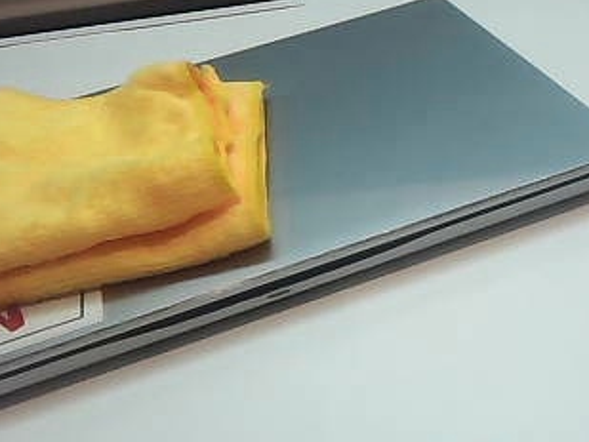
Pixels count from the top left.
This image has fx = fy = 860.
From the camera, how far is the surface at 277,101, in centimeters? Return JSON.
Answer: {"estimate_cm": 45.9}
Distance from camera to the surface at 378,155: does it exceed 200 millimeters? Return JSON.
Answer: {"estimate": true}
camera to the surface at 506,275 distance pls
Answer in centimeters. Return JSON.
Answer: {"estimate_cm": 33.3}
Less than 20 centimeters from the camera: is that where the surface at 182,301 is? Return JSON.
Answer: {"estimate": false}
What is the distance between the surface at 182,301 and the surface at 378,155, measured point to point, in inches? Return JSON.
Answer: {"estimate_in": 4.5}
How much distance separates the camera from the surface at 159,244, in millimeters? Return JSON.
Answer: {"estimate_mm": 343}
